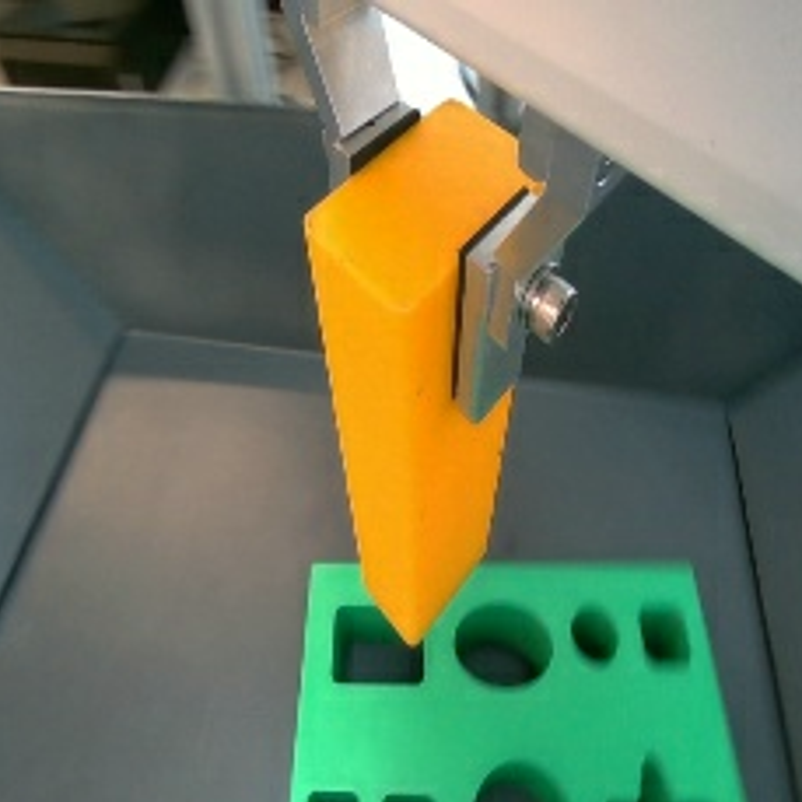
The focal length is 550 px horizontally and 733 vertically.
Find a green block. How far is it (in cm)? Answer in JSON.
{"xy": [593, 691], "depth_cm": 29.7}
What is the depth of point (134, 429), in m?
0.444
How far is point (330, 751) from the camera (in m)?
0.289
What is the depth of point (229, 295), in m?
0.452
